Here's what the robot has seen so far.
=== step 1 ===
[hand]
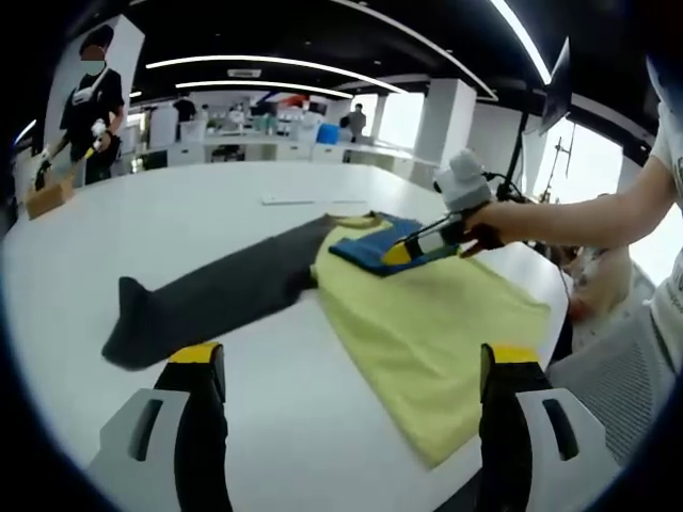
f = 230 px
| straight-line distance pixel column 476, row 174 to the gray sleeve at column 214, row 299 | 353 mm |
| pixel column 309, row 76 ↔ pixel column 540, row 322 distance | 7146 mm |
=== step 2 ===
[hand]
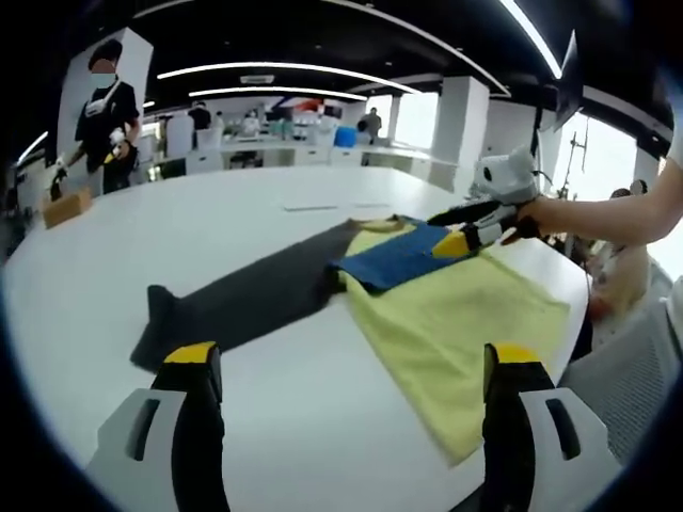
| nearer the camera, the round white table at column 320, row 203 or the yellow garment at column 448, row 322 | the yellow garment |
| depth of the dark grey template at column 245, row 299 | 248 mm |
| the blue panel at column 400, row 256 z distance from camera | 369 mm |
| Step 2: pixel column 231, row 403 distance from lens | 136 mm |
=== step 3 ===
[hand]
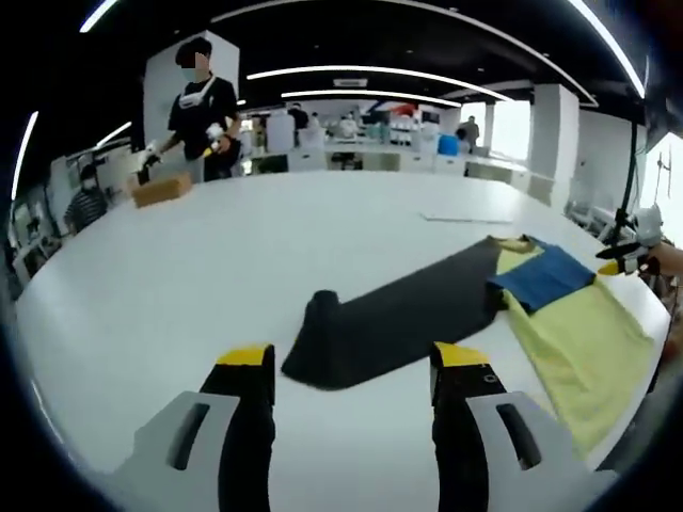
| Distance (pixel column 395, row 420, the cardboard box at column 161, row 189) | 1066 mm |
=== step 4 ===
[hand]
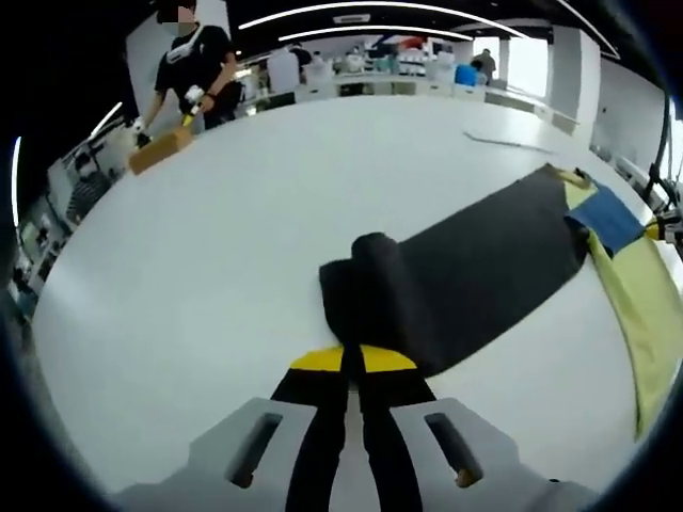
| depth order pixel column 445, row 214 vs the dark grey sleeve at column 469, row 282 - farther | pixel column 445, row 214 |
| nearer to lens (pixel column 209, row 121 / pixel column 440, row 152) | pixel column 440, row 152 |
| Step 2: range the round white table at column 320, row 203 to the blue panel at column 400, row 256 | 289 mm |
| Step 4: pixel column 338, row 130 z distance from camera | 426 mm |
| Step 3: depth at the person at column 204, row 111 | 848 mm |
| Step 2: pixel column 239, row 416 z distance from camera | 128 mm |
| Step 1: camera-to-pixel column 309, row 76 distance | 5017 mm |
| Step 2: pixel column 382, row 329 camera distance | 230 mm |
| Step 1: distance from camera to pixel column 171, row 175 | 625 mm |
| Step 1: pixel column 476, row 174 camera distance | 250 mm |
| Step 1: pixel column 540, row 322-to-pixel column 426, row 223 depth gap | 284 mm |
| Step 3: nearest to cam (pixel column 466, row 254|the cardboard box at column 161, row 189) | pixel column 466, row 254 |
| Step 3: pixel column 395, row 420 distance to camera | 143 mm |
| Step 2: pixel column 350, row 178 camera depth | 874 mm |
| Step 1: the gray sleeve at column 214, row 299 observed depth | 218 mm |
